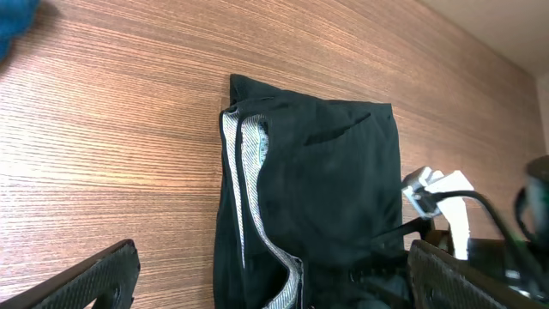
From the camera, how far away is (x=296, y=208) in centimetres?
30.5

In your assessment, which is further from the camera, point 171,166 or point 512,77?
point 512,77

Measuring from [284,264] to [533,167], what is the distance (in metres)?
0.221

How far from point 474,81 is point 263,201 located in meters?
0.589

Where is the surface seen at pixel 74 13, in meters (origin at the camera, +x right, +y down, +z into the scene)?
(-0.168, -0.119, 0.230)

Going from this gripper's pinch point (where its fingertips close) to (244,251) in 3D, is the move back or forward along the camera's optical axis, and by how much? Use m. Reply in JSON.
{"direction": "forward", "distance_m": 0.167}

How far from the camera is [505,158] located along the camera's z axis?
2.065 feet

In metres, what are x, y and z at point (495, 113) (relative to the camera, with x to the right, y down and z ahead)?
(0.508, -0.096, 0.635)

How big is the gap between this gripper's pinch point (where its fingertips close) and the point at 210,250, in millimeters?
184

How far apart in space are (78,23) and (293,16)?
236 millimetres

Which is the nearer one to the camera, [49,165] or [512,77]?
[49,165]

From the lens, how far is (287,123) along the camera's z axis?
30.5cm

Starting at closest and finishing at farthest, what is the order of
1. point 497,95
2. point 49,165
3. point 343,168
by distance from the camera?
point 49,165
point 343,168
point 497,95

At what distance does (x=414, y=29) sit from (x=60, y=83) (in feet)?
1.764

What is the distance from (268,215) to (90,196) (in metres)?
0.158

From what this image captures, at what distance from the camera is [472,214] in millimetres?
517

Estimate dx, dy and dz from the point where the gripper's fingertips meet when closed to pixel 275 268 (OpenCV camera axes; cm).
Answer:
(0.1, 7.8, 18.1)

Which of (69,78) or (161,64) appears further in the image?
(161,64)

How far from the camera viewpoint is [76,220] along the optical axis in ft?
0.694

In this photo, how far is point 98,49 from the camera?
0.771 ft

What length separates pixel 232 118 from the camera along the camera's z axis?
28.1 centimetres

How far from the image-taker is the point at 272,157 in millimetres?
292

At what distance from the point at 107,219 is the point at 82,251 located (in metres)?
0.028

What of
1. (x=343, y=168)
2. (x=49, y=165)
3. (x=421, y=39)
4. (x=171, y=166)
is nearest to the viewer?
(x=49, y=165)

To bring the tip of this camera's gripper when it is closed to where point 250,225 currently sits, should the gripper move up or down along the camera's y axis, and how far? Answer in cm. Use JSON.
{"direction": "down", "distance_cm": 3.3}

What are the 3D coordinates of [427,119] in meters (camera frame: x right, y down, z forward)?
(0.266, -0.062, 0.483)

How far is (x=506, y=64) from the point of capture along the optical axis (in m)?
0.711
